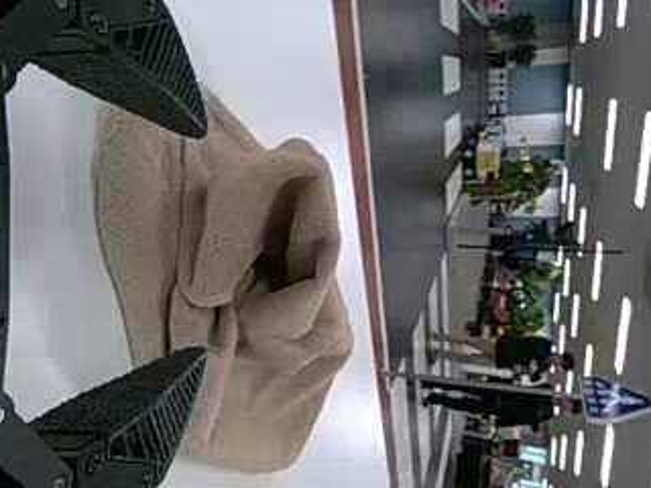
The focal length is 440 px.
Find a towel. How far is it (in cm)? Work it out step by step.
Location: (218, 220)
Endpoints: (118, 300), (334, 269)
Size in pixels = sqrt((334 - 118)^2 + (300 - 269)^2) = 218 px
Actual size ≈ 14.6 cm
Distance = focal length * actual size / size in pixels = 440 * 14.6 / 218 = 29.5 cm
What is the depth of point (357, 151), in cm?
299.5
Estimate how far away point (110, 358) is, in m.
0.254
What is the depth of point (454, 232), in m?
7.263
